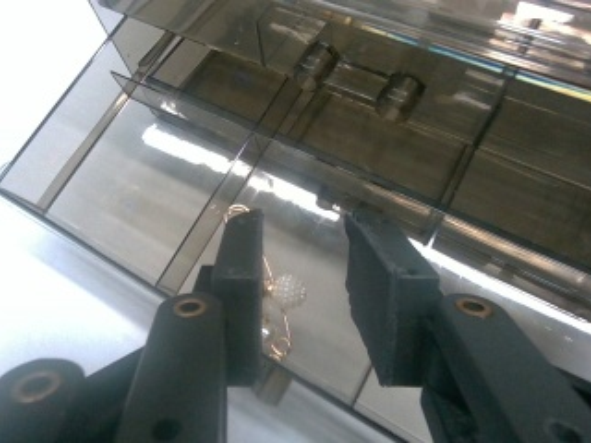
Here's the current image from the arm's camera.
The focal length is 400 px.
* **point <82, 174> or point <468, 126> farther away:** Point <82, 174>.
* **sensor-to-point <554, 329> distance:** 6.5 inches.
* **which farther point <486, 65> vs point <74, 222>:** Point <74, 222>.
